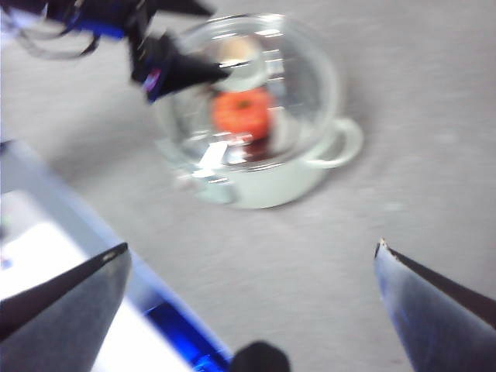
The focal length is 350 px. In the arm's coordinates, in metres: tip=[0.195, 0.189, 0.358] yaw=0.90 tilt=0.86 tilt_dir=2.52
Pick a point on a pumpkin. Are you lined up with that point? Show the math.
Pumpkin: at (242, 114)
Where the gripper would land if lowered vertically: (265, 334)
Gap right in the picture ~ -0.028 m
Gap up in the picture ~ 0.255 m
Picture right, in the arm's axes = (cos(yaw), sin(yaw)) = (cos(0.90), sin(0.90)) = (0.622, 0.783)
Picture up, in the arm's axes = (-sin(yaw), cos(yaw)) = (-0.783, 0.622)
Move = gap right * picture right + gap up * picture up = -0.028 * (0.622, 0.783) + 0.255 * (-0.783, 0.622) = (-0.217, 0.137) m
Target = tip + move = (0.195, 0.189) + (-0.217, 0.137) = (-0.022, 0.326) m
Length of the move = sqrt((-0.217)**2 + 0.137**2) = 0.257 m
Lined up (within 0.02 m)? 0.257 >= 0.02, so no
